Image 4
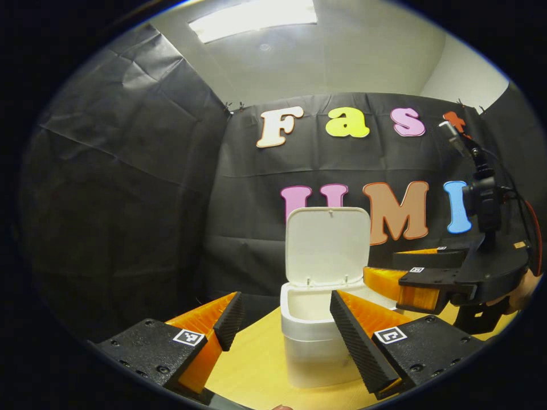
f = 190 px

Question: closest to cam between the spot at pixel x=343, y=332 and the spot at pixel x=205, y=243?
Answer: spot at pixel x=343, y=332

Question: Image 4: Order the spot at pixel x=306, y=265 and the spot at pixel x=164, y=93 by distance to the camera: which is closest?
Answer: spot at pixel x=306, y=265

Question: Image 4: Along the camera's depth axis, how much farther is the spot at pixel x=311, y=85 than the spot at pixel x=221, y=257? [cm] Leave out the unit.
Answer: 80.5

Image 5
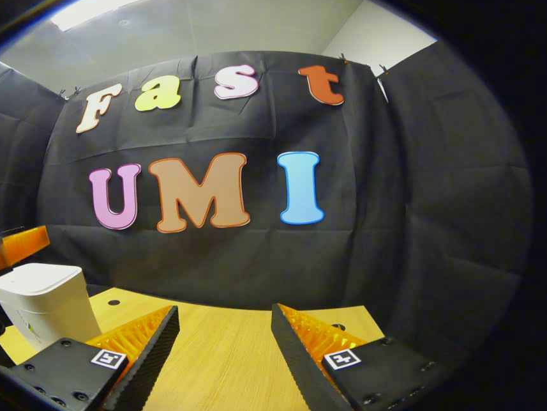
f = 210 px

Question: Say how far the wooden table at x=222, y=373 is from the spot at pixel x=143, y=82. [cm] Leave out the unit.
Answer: 133.4

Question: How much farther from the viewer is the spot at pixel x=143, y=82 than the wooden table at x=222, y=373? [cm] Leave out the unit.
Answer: 47.0

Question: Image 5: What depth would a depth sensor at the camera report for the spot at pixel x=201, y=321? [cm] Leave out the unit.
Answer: 49.5

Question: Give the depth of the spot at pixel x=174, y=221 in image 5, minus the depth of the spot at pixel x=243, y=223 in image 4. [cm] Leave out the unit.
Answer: -27.1

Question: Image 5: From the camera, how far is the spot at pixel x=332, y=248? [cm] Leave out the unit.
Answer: 68.6

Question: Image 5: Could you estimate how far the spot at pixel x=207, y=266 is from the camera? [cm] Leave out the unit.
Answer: 66.5

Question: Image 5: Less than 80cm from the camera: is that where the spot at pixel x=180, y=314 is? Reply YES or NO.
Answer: YES

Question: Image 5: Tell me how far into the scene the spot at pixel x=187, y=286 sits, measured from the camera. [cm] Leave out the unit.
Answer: 65.5

